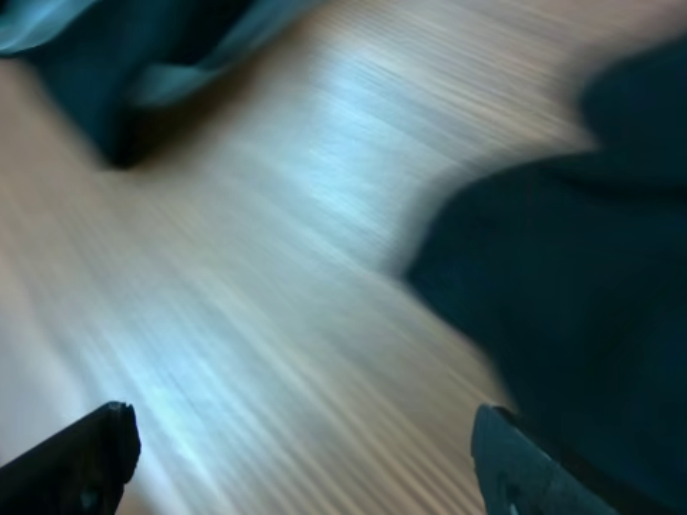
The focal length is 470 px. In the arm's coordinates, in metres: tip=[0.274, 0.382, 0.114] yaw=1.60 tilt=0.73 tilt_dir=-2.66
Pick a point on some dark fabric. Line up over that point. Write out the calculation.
Dark fabric: at (590, 263)
Spot straight below the gripper: (408, 390)
Error right in the picture ≈ 0.077 m
Error up in the picture ≈ 0.053 m
Picture right, in the arm's axes = (cos(yaw), sin(yaw)) = (cos(1.60), sin(1.60)) = (-0.029, 1.000)
Picture up, in the arm's axes = (-sin(yaw), cos(yaw)) = (-1.000, -0.029)
Move = error right * picture right + error up * picture up = 0.077 * (-0.029, 1.000) + 0.053 * (-1.000, -0.029) = (-0.055, 0.075) m
Target = tip + move = (0.274, 0.382) + (-0.055, 0.075) = (0.219, 0.457) m
Length of the move = sqrt((-0.055)^2 + 0.075^2) = 0.093 m
Lined up to begin with (within 0.02 m)? 0.093 >= 0.02, so no
